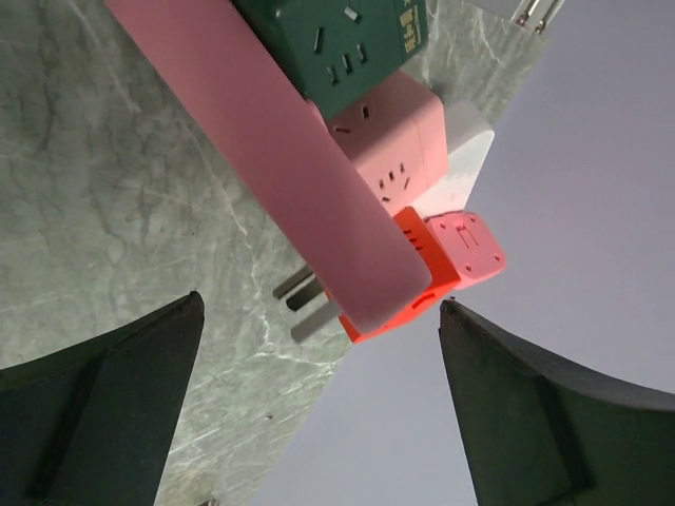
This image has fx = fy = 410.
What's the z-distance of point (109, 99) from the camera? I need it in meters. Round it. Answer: 0.16 m
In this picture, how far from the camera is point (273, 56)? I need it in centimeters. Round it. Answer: 12 cm
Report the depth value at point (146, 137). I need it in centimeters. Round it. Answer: 18 cm
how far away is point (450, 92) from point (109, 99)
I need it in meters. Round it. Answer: 0.21 m
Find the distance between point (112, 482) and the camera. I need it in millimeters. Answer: 90 mm
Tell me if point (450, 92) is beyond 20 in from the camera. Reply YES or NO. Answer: NO
